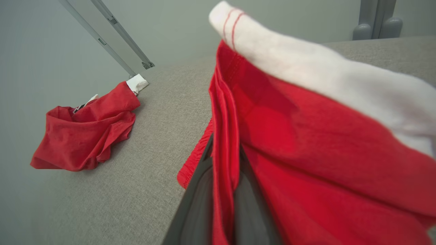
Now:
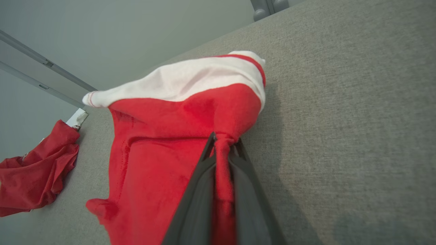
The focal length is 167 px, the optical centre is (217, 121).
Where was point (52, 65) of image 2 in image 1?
[116, 23]
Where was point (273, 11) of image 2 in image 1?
[381, 30]
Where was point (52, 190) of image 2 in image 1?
[98, 157]
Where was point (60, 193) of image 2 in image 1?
[104, 163]
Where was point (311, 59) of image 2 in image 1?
out of view
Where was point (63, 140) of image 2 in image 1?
[123, 104]
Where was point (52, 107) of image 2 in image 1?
[104, 64]
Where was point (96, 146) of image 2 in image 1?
[161, 125]
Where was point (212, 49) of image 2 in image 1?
[347, 55]
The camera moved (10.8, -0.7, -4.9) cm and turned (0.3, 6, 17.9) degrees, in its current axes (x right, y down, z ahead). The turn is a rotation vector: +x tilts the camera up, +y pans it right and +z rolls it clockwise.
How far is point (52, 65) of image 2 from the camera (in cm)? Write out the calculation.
Match in image 1: (116, 23)
Lens distortion: too large to triangulate
Depth ≈ 72.0 cm
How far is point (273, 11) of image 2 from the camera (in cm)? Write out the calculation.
Match in image 1: (381, 30)
Lens distortion: too large to triangulate
Depth ≈ 47.1 cm
